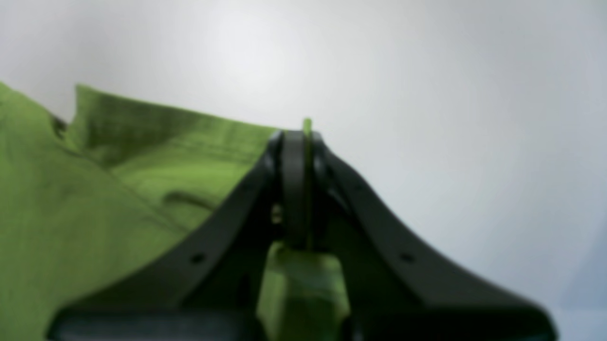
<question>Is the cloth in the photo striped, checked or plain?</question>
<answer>Plain</answer>
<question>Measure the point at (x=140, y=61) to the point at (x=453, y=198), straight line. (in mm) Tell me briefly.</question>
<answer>Best guess: 190 millimetres.</answer>
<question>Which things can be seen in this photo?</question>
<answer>Green cloth, dark gripper fingers, pale surface</answer>
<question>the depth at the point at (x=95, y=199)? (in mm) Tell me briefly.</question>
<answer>148 millimetres from the camera.</answer>
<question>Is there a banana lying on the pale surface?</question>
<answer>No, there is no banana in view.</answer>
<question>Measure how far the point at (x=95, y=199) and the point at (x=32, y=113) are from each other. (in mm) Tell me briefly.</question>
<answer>About 71 millimetres, straight-line.</answer>
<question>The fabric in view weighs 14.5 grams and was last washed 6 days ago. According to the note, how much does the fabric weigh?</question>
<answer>The fabric weighs 14.5 grams.</answer>
